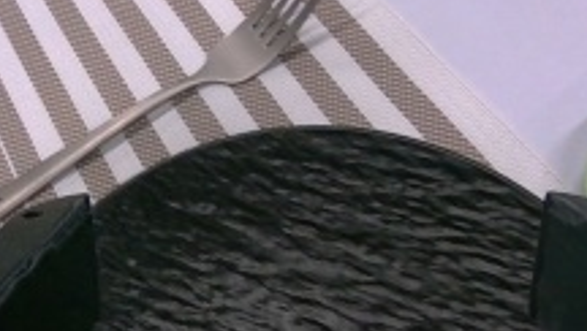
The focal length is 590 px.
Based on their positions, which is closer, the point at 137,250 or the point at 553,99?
the point at 137,250

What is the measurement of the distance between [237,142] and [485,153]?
86mm

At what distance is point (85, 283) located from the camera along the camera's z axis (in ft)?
0.296

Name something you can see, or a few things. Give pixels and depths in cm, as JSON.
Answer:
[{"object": "fork", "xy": [142, 104], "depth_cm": 23.1}, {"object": "plate", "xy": [319, 318], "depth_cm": 18.1}]

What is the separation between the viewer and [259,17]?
24.5 cm

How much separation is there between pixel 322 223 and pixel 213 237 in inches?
1.42

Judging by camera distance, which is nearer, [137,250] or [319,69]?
[137,250]

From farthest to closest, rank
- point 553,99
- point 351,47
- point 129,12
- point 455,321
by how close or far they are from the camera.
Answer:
point 129,12
point 351,47
point 553,99
point 455,321

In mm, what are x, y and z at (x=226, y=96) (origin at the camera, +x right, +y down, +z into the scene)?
(-27, -27, 234)

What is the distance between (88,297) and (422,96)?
160 millimetres

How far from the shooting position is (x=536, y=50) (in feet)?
0.732

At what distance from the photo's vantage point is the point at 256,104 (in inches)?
9.08

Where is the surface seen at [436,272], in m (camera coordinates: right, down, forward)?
(0.043, 0.033, 0.180)

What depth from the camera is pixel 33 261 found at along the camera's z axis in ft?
0.246

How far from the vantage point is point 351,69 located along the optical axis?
231mm

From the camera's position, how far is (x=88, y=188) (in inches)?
8.86

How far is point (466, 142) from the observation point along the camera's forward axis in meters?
0.212

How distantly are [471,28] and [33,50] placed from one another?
0.186 metres
